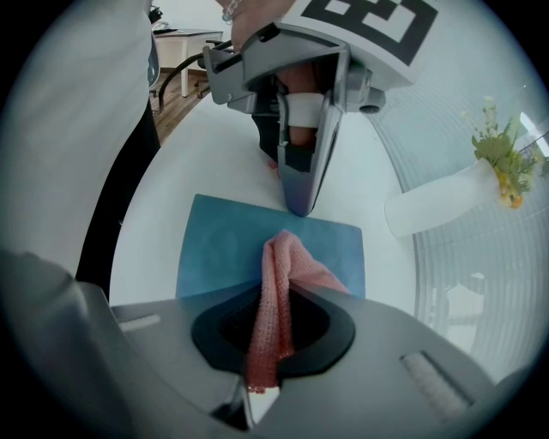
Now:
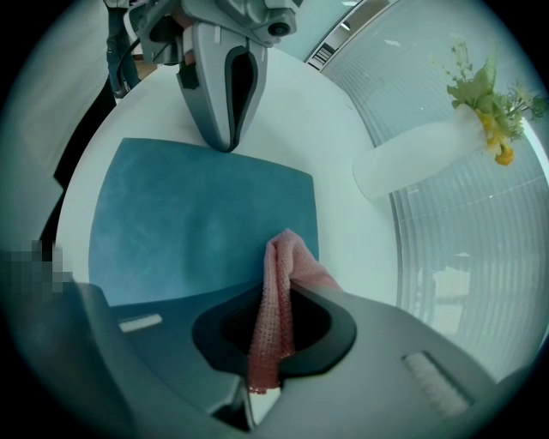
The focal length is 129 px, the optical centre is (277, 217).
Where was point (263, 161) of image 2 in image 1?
[328, 221]
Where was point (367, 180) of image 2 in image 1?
[396, 221]
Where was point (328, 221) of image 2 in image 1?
[368, 264]
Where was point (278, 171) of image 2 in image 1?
[338, 228]
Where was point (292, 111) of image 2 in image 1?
[336, 157]
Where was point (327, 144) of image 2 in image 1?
[364, 189]
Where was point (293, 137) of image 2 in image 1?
[342, 188]
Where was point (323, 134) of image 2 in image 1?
[361, 178]
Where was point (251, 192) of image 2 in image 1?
[323, 252]
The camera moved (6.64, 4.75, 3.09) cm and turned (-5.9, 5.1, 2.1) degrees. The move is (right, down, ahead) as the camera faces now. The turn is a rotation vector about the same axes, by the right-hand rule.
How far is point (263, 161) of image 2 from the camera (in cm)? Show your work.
Same point in image 1: (328, 221)
Lens distortion: small
Corrected for the turn = (328, 221) rotated by (5.9, -5.1, -2.1) degrees = (315, 206)
Shift in x = 315 − 263 = 52 px
Pixels from centre = 315 − 277 = 38 px
Depth = (focal length × move right − pixels from centre × move ahead) / shift = (129 × 6.64 − 38 × 3.09) / 52 = (856.56 − 117.42) / 52 = 739.14 / 52 = 14.2 cm
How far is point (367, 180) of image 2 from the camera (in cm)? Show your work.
Same point in image 1: (396, 221)
Lens distortion: too large to triangulate
Depth by eye ≈ 22.0 cm
